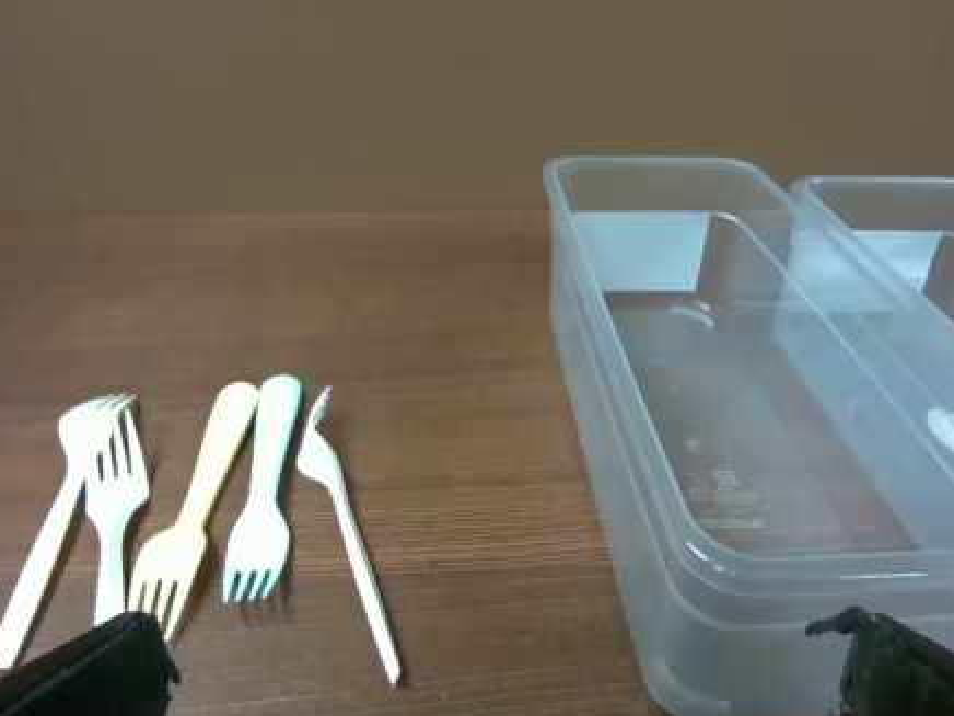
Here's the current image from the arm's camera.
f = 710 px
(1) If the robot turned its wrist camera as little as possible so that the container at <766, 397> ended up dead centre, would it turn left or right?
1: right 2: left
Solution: 1
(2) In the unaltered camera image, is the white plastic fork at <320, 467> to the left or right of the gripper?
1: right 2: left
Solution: 2
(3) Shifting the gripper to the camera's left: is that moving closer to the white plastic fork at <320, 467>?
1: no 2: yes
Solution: 2
